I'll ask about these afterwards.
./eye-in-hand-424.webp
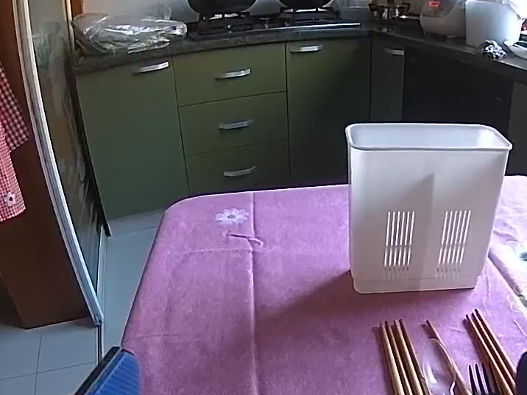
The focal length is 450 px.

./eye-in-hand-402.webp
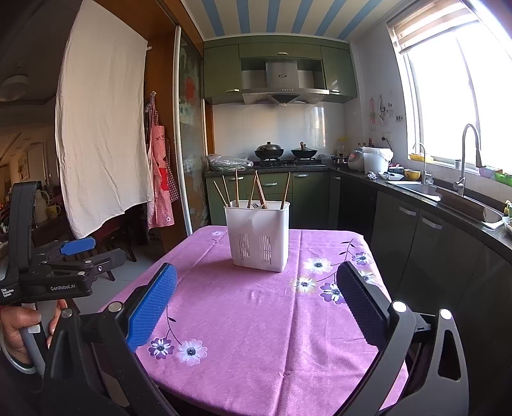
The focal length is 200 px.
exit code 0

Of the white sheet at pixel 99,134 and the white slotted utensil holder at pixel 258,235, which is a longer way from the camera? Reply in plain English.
Depth comparison of the white sheet at pixel 99,134 and the white slotted utensil holder at pixel 258,235: the farther is the white sheet.

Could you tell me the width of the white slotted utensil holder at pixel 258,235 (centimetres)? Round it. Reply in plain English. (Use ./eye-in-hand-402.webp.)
Measured across, the white slotted utensil holder at pixel 258,235 comes to 14 cm.

